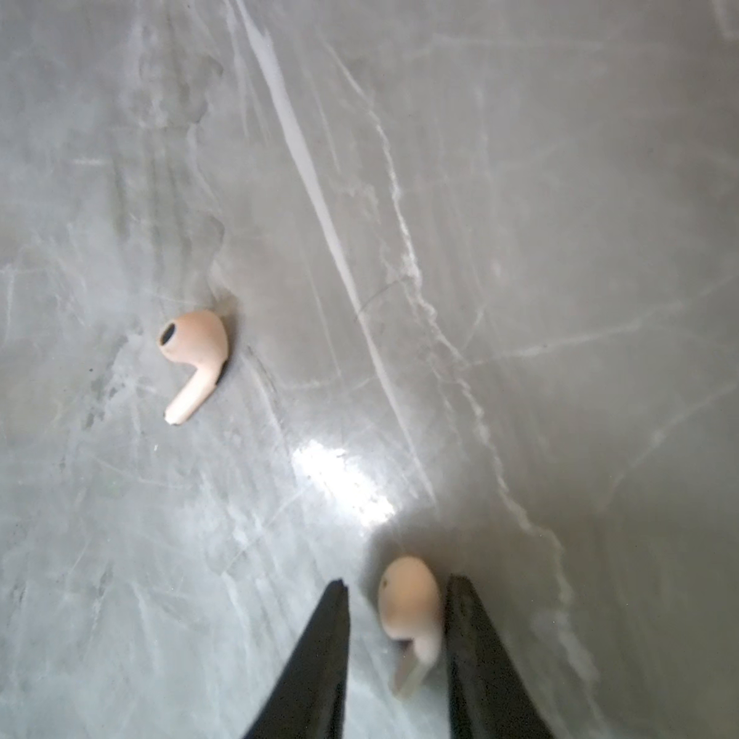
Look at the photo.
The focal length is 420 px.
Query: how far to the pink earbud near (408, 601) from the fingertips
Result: 0.006 metres
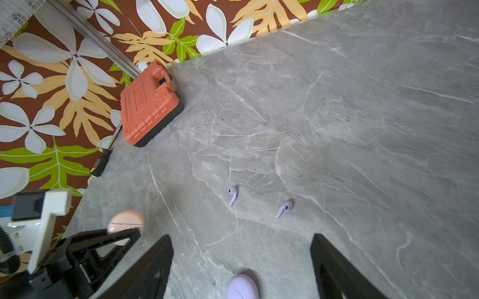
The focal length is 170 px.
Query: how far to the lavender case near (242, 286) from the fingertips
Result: 0.190 metres
